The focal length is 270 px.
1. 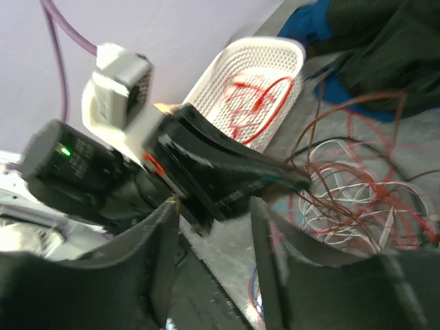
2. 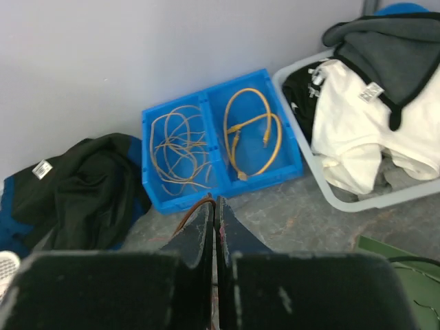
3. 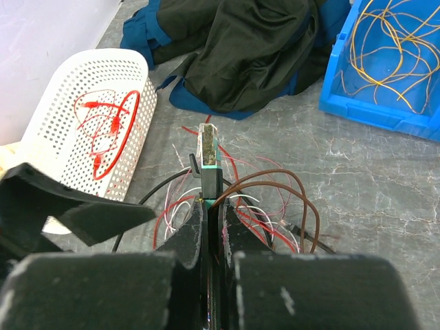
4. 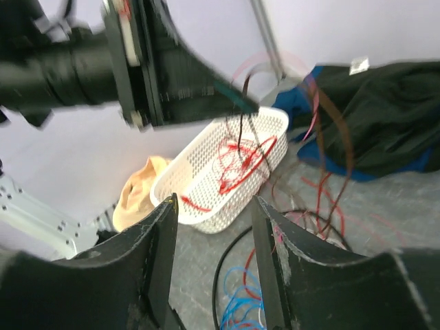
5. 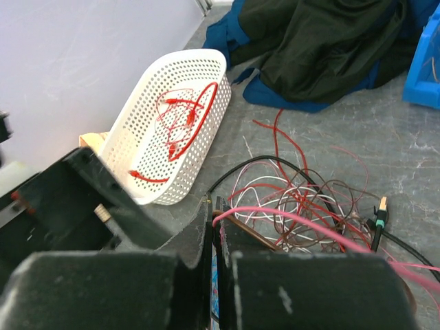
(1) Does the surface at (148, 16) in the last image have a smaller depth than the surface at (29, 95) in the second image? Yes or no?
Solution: No.
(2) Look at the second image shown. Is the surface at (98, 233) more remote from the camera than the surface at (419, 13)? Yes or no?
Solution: Yes.
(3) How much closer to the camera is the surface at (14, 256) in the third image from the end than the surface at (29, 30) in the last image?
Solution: 36.9cm.
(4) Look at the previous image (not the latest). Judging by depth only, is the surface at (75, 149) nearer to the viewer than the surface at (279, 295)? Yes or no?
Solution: No.
